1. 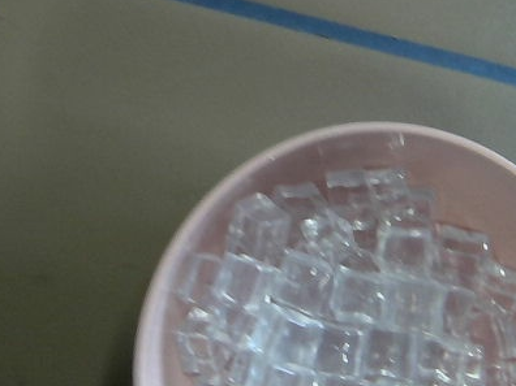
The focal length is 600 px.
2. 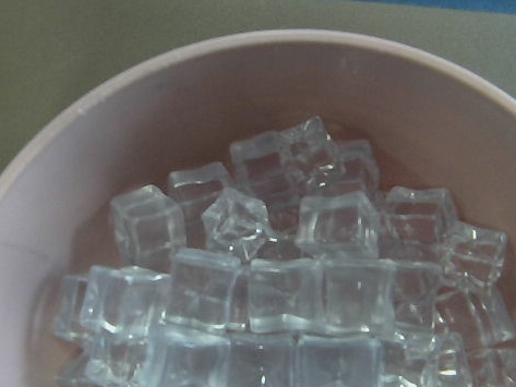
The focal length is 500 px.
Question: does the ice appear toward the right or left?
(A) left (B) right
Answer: A

